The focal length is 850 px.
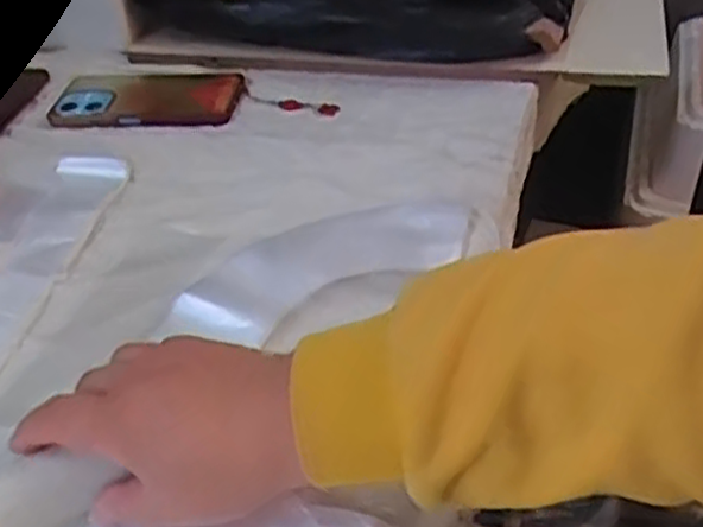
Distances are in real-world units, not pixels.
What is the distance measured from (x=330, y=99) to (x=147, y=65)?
186 mm

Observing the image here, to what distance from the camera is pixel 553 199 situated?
36.94 inches

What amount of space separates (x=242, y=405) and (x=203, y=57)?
0.475 m

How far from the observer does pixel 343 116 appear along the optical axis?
68.1 cm

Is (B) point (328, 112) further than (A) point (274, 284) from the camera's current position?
Yes

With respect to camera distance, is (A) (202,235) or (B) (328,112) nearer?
(A) (202,235)

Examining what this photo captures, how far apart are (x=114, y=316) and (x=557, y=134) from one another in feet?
1.855

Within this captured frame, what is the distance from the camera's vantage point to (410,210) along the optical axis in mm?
590

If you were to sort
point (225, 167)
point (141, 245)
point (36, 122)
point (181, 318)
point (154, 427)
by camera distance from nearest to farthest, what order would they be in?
point (154, 427) → point (181, 318) → point (141, 245) → point (225, 167) → point (36, 122)

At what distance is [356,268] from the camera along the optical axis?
0.550m

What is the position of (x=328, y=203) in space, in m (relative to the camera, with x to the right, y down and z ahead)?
(-0.016, -0.043, 0.606)

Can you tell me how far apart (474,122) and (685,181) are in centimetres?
35.4

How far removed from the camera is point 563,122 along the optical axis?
914 mm

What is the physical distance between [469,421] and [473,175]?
1.044ft

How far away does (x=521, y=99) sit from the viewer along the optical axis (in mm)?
695

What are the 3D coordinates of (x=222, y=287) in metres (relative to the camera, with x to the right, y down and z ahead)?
(-0.082, 0.015, 0.542)

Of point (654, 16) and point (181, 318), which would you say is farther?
point (654, 16)

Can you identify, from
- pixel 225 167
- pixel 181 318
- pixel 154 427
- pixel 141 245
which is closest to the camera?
pixel 154 427

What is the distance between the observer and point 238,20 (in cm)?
76.9

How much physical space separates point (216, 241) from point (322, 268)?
0.262 feet

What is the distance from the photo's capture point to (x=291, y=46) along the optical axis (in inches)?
29.61

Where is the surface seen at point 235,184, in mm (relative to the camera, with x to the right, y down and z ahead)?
(-86, -59, 634)

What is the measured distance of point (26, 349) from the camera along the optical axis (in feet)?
1.726
